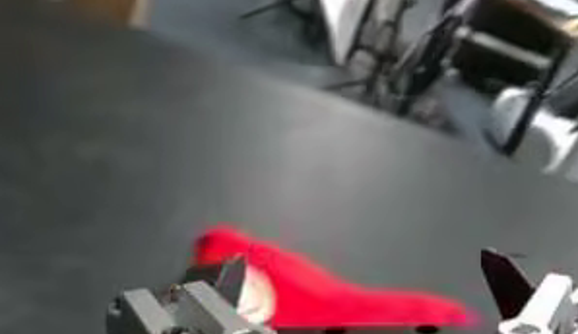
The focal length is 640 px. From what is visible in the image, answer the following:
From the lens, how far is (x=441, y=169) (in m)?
0.564

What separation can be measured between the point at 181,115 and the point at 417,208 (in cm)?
19.3

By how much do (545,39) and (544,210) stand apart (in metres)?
3.557

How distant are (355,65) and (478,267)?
2.896m

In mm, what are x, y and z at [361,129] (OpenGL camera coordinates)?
(68, 35, -585)

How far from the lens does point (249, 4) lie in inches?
139.37

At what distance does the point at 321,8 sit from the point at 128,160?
9.328ft

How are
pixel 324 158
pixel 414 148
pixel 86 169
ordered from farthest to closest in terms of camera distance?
pixel 414 148, pixel 324 158, pixel 86 169

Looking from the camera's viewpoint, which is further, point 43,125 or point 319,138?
point 319,138

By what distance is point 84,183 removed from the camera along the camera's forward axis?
374 millimetres

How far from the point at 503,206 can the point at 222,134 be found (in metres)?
0.251

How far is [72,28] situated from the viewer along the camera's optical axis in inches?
21.70

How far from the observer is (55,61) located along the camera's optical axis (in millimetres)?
489

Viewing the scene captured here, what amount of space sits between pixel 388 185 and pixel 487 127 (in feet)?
9.292

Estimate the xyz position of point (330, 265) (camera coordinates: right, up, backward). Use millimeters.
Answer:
(26, -58, -388)

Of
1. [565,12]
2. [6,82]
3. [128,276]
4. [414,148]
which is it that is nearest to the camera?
[128,276]

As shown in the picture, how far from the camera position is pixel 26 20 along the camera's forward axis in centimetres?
53.1

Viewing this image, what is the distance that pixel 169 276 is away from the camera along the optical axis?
0.334m

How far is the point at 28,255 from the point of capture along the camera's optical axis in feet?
1.028

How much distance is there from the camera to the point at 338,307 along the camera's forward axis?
0.980 ft

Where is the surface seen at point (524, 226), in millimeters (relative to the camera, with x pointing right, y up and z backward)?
(199, -50, -527)

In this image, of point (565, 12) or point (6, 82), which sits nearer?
point (6, 82)

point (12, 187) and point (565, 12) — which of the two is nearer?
point (12, 187)
